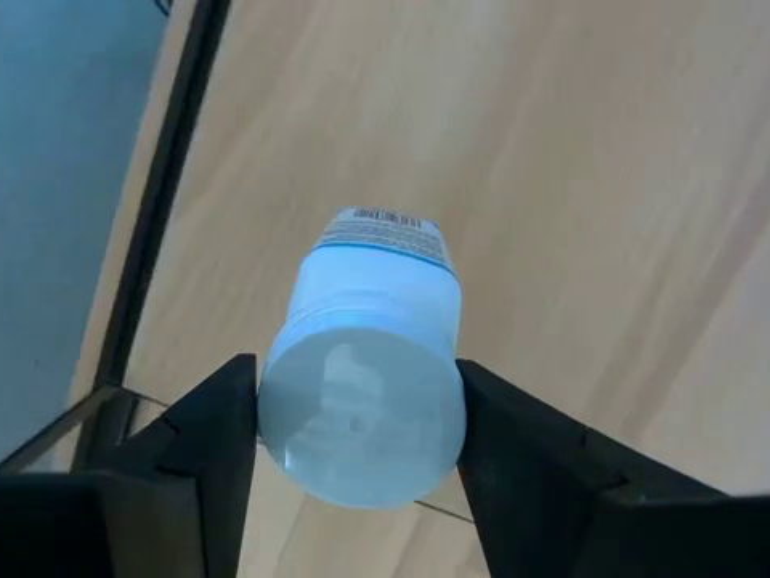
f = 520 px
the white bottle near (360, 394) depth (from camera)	4 in
